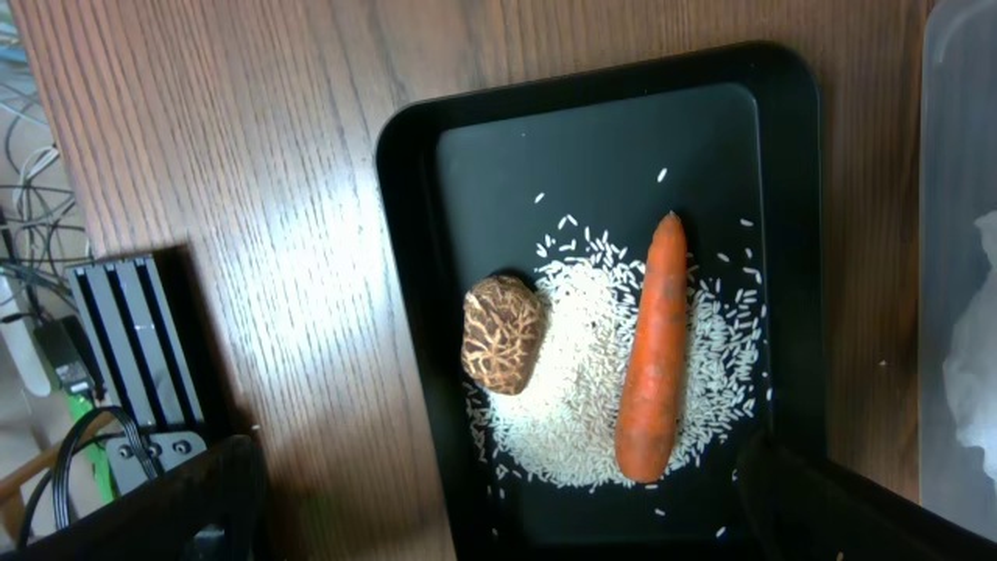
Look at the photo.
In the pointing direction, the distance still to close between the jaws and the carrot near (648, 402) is 12.7 cm.
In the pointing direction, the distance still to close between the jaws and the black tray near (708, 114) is 17.7 cm.
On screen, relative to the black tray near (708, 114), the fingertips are lower.
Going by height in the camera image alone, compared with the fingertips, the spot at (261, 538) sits lower.
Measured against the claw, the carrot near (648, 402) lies right.
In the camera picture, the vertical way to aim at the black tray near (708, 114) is up.
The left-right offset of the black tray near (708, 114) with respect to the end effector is 9.7 cm to the right.
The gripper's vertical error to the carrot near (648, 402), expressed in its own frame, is 9.1 cm down.
